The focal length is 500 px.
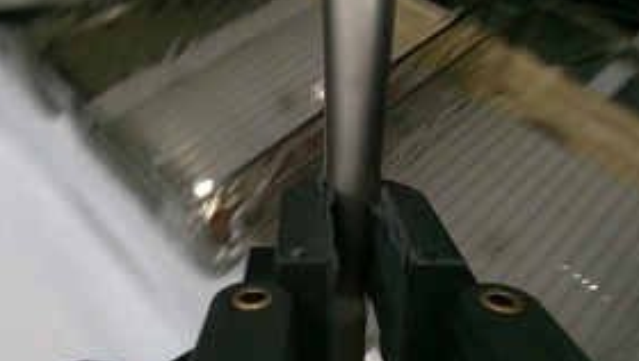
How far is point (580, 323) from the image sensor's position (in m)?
0.27

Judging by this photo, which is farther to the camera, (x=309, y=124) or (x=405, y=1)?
(x=405, y=1)

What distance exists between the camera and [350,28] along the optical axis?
79 millimetres

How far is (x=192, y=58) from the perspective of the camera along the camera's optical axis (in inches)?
14.98

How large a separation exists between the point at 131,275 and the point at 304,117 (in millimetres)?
158

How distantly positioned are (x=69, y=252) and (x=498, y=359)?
27.9 cm

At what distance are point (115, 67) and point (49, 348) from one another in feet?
0.64

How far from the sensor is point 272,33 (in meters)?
0.41

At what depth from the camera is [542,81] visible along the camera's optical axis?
1.175 feet

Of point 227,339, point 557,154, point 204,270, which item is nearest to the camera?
point 227,339

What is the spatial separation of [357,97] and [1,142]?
0.34 metres

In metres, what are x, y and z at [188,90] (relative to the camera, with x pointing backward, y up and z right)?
(-0.367, 0.067, -0.098)

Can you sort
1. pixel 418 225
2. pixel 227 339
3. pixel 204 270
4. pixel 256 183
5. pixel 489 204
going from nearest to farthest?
pixel 227 339
pixel 418 225
pixel 256 183
pixel 204 270
pixel 489 204

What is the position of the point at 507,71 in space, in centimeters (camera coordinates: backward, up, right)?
(-36.4, 7.8, 13.6)

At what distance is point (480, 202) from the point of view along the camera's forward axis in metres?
0.32

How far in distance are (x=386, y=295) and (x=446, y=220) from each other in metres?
0.23

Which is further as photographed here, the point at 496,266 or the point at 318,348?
the point at 496,266

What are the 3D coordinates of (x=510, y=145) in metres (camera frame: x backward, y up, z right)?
(-0.345, 0.024, 0.130)

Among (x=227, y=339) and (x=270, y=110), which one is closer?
(x=227, y=339)

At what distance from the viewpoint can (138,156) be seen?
32.4cm

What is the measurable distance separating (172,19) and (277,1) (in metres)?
0.10

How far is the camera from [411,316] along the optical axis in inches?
2.94

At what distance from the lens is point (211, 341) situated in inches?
2.39
